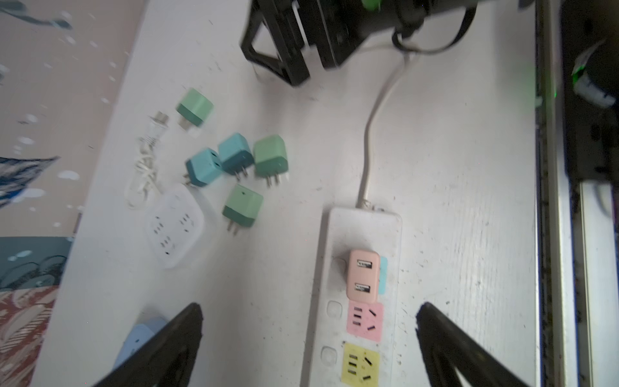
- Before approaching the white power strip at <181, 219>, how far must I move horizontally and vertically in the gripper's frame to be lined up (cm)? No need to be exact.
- Shift 18 centimetres to the left and 9 centimetres down.
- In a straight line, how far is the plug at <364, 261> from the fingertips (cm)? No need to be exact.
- Close to 11 centimetres.
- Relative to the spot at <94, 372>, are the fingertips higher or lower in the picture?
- In the picture, the fingertips appear higher than the spot at <94, 372>.
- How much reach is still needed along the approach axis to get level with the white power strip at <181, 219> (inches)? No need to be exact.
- Estimated 8 inches.
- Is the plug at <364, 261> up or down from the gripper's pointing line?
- To aim directly at the plug at <364, 261>, the end effector must shift, in its own frame, down.
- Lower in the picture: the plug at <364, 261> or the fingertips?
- The fingertips are lower in the picture.
